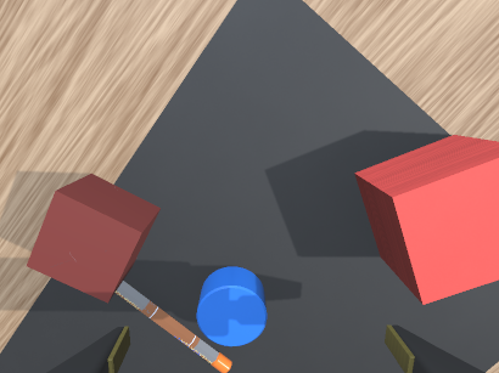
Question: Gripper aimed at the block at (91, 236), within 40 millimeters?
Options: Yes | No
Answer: No

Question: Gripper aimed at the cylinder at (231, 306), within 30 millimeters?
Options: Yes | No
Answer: Yes

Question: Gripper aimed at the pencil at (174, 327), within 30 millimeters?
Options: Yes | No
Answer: No

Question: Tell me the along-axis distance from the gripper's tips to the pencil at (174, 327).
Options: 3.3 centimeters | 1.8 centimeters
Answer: 3.3 centimeters

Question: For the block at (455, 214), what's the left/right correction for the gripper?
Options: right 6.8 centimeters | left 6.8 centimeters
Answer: right 6.8 centimeters

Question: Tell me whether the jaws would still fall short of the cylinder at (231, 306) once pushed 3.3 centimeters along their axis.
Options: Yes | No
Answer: No

